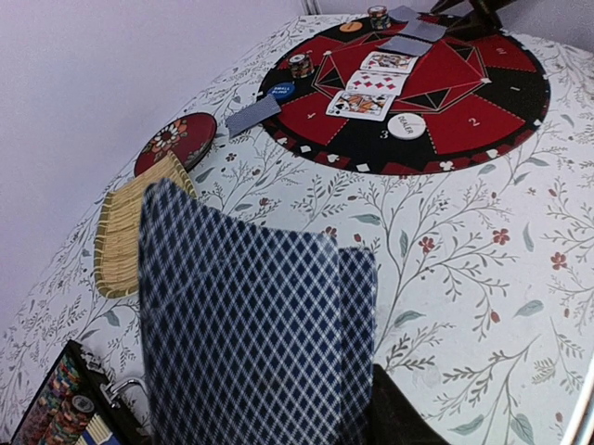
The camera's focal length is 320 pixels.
| camera depth of the spot at pixel (238, 151) | 43 cm |
| range to the spot at pixel (473, 424) | 17 cm |
| more remote of the spot at pixel (241, 152) and the spot at pixel (178, 124) | the spot at pixel (178, 124) |
| range to the spot at pixel (429, 327) | 23 cm |
| distance between the spot at pixel (429, 327) and the spot at pixel (178, 124) | 49 cm |
| distance from the spot at pixel (241, 152) to the spot at pixel (408, 109) | 23 cm |
| the spot at pixel (408, 109) camera depth | 38 cm |
